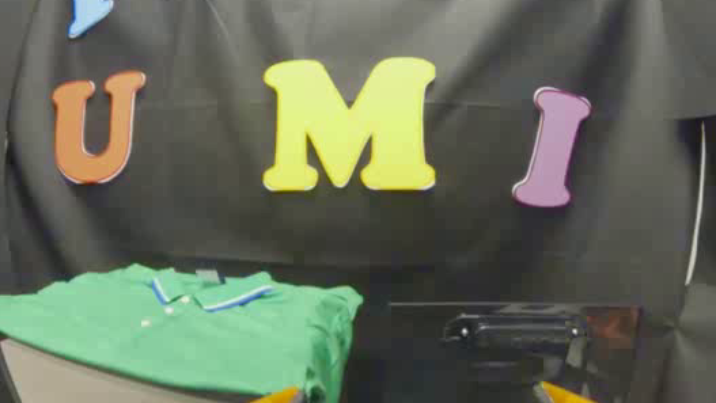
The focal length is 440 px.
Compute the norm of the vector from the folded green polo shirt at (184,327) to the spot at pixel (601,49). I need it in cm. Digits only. 100.8
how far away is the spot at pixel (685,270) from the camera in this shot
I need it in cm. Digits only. 75.1
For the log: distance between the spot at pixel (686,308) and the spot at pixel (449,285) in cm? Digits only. 55.4
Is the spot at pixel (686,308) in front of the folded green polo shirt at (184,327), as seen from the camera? nope
